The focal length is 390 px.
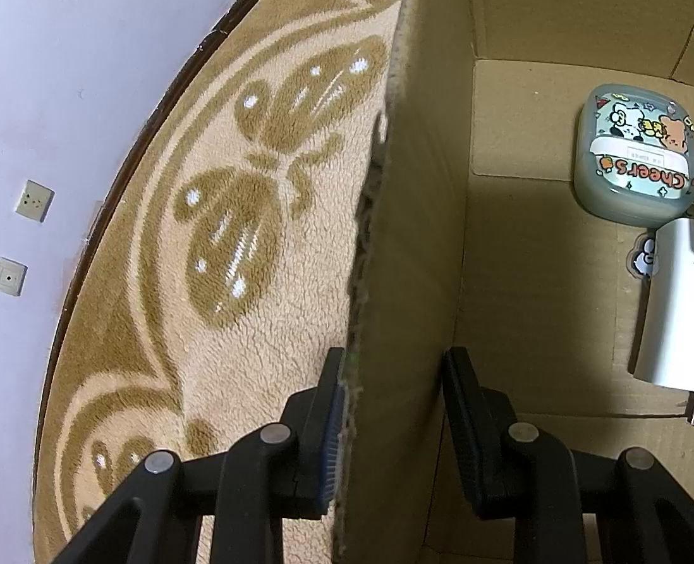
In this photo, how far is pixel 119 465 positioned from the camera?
22.0cm

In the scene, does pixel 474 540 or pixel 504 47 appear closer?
pixel 474 540

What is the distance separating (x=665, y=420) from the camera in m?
0.110

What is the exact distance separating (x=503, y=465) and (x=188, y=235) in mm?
224

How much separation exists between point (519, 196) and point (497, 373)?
0.241ft

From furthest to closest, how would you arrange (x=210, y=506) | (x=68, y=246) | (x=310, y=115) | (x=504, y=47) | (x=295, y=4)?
(x=68, y=246) → (x=295, y=4) → (x=310, y=115) → (x=504, y=47) → (x=210, y=506)

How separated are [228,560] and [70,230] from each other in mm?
1084

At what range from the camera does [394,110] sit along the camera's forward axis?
6.0 centimetres

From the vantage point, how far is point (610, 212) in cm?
12.4

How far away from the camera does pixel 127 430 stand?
0.729 feet

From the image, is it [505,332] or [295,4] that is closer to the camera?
[505,332]

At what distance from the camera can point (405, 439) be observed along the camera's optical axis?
0.085 metres

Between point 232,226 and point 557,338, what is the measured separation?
17.9 cm

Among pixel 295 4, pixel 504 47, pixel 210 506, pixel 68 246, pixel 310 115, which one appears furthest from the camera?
pixel 68 246

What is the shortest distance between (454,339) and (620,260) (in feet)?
0.251

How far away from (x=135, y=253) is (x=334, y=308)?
0.174 m

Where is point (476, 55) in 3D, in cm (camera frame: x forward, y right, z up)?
(16.2, 6.1, 11.1)

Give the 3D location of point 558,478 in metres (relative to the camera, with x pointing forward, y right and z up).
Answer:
(0.058, 0.038, -0.037)

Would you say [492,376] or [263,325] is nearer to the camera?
[492,376]

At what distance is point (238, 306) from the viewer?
203 millimetres

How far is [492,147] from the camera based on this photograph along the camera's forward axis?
15.6 centimetres

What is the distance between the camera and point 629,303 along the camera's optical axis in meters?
0.125

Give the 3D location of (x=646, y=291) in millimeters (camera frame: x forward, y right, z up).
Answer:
(123, 119, -5)
